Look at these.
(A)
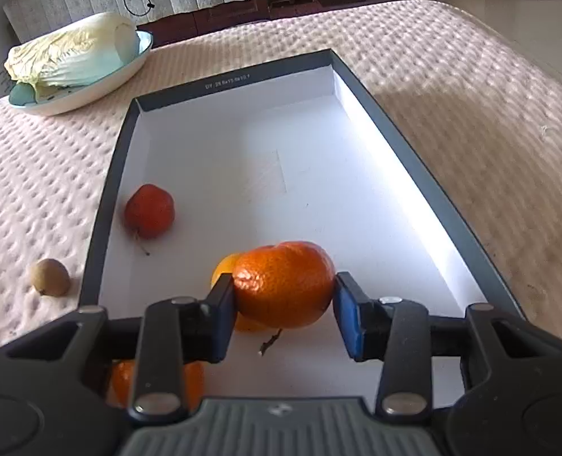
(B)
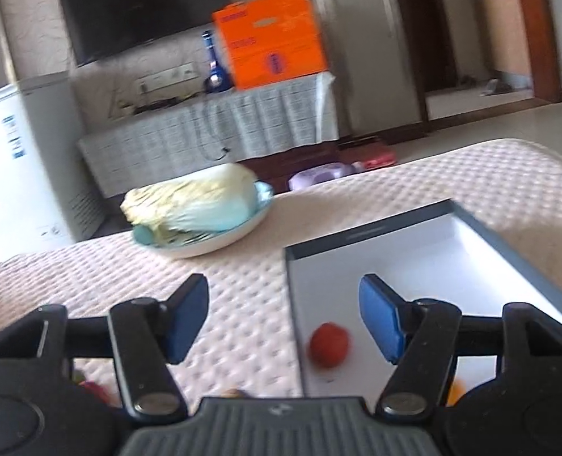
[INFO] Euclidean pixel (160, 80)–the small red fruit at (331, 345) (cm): 214.6
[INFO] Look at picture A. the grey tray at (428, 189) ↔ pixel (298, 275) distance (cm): 9.9
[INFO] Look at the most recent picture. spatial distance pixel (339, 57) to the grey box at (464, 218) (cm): 189.5
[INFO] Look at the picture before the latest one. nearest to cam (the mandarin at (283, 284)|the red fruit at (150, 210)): mandarin
